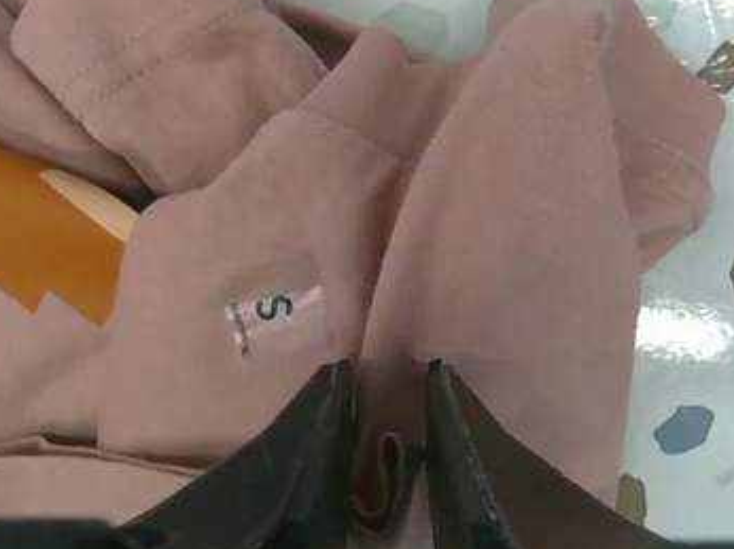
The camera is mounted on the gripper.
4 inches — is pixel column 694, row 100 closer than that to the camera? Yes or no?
No
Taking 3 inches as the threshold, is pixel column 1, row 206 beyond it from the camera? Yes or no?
Yes
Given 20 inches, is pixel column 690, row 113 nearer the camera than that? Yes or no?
Yes
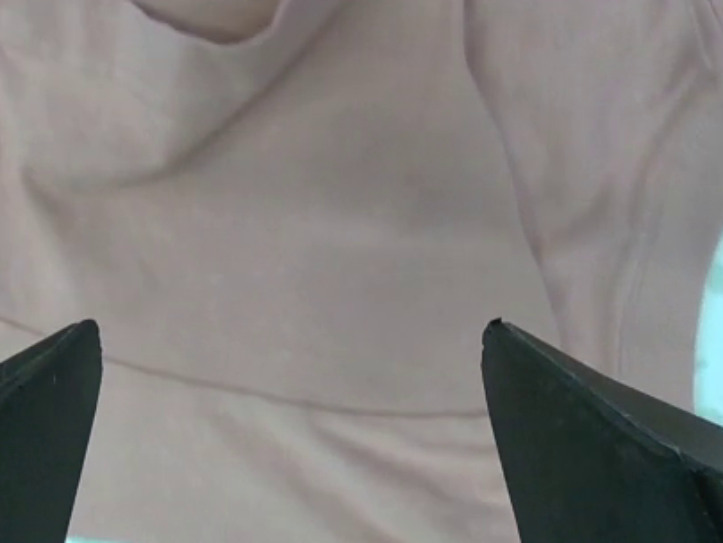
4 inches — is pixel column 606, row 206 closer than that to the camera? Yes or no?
No
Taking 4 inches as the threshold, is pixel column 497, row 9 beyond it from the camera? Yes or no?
Yes
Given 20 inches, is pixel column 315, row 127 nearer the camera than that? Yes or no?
Yes
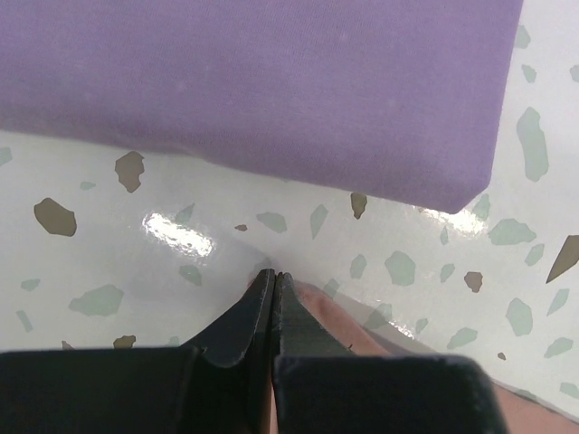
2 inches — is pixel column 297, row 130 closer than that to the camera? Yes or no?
No
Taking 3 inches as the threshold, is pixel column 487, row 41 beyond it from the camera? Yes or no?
Yes
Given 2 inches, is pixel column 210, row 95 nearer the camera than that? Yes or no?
No
